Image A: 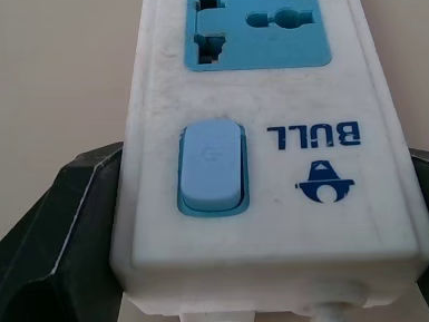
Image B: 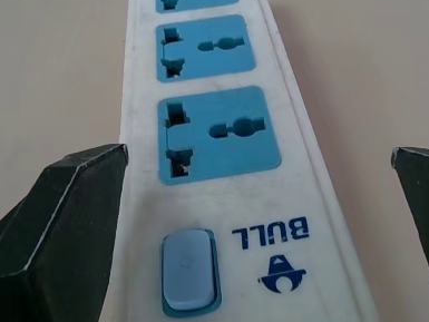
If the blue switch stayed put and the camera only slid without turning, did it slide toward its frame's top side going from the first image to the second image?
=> yes
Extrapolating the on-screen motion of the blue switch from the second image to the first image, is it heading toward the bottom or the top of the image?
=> the top
